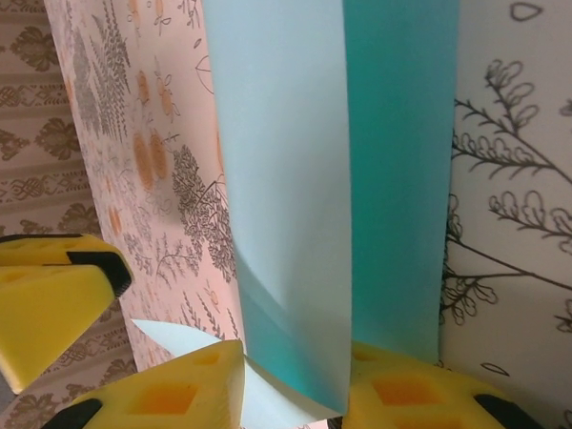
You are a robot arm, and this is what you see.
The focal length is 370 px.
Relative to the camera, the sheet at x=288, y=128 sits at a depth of 6cm.
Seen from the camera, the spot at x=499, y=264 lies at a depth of 6cm.
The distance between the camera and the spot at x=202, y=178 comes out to 17cm.
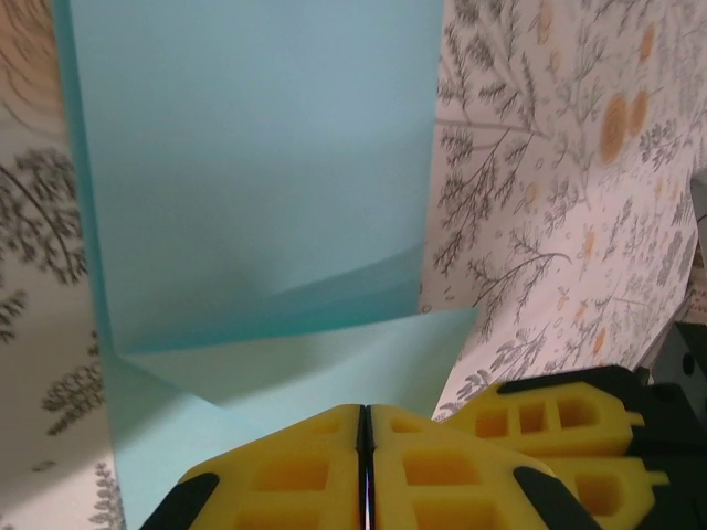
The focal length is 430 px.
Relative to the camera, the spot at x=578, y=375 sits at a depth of 13cm.
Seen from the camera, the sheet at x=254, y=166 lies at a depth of 10cm.
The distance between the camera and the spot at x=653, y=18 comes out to 24cm.
